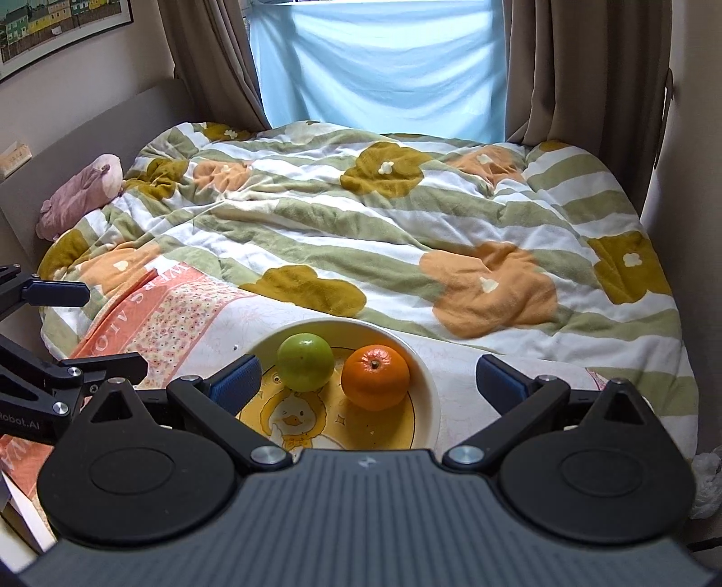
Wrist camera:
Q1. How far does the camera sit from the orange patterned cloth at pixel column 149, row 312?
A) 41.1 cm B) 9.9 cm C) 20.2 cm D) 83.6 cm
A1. A

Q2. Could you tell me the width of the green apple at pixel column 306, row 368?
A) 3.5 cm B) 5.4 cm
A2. B

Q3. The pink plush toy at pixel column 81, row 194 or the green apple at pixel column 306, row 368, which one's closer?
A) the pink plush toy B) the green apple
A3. B

